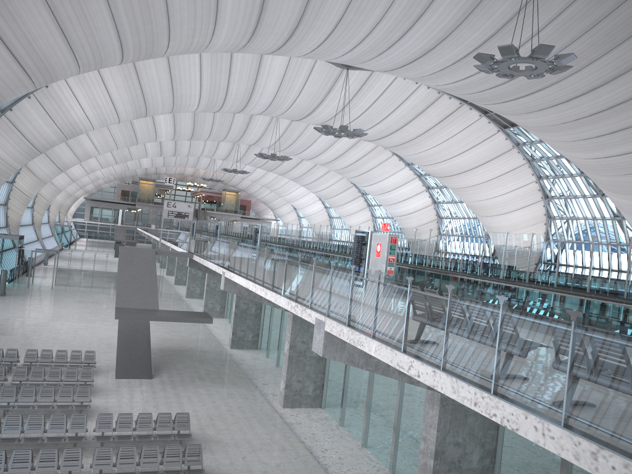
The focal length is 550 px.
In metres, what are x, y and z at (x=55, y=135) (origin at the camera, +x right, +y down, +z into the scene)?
(-18.95, -7.39, 39.86)

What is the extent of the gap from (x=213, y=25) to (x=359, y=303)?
789 inches

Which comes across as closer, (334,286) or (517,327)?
(517,327)

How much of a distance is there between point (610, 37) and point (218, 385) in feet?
82.6

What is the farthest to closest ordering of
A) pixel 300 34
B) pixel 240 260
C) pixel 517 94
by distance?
pixel 517 94
pixel 300 34
pixel 240 260

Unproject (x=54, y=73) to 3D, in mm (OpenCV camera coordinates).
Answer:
(-11700, -7290, 24442)

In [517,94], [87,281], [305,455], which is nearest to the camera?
[305,455]

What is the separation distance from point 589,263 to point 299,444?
1009 cm

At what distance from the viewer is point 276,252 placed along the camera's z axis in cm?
1394

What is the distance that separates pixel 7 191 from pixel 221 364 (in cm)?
3857

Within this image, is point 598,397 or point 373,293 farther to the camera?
point 373,293

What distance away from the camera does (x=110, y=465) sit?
13076 mm

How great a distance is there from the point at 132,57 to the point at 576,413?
2632cm

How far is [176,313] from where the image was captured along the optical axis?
70.7 ft

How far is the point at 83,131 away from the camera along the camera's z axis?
138ft

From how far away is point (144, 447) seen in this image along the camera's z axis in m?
13.5

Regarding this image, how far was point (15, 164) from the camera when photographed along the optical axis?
39.7 meters

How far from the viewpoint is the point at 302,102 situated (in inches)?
1760

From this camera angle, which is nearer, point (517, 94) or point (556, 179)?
point (517, 94)

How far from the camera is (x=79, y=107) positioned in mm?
38347

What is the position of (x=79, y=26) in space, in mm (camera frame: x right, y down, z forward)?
(-9472, -8432, 21960)

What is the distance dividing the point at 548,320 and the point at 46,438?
13946 mm

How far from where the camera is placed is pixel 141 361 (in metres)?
23.3
